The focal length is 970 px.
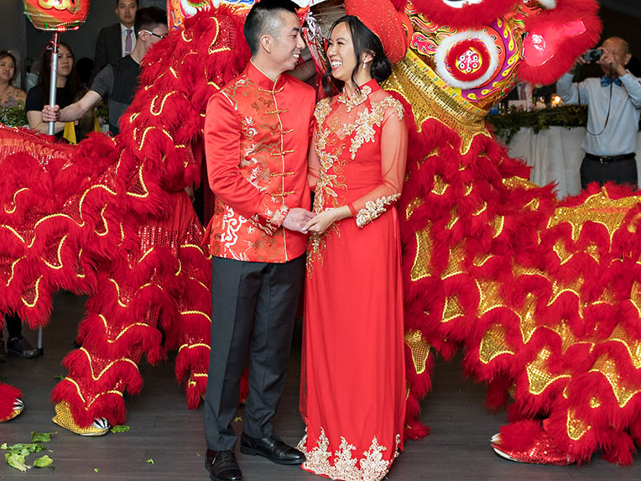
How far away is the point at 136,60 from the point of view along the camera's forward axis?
4.92 meters

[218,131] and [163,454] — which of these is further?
[163,454]

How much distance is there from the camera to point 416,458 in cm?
348

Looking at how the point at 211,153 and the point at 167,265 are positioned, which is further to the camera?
the point at 167,265

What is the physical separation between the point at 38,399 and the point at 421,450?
1636mm

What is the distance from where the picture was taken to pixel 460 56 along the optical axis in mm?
3219

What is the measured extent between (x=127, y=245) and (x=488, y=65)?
1.39 m

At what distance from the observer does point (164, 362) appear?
15.3ft

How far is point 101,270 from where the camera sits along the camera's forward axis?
3.48m

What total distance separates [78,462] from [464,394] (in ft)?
5.43

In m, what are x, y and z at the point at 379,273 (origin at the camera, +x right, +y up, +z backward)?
(0.18, -0.10, -3.04)

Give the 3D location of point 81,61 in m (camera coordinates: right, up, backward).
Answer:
(-2.23, 1.67, -8.89)

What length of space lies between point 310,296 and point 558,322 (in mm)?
826

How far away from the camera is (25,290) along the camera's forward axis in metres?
3.45

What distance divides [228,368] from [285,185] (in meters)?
0.64

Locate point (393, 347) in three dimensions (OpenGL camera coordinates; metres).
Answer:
(0.23, -0.34, -3.14)

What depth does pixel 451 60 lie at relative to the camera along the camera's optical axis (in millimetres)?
3224

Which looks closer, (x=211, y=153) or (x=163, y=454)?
(x=211, y=153)

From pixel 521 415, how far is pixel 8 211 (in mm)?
1966

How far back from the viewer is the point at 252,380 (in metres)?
3.36

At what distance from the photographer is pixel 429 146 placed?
3300 mm
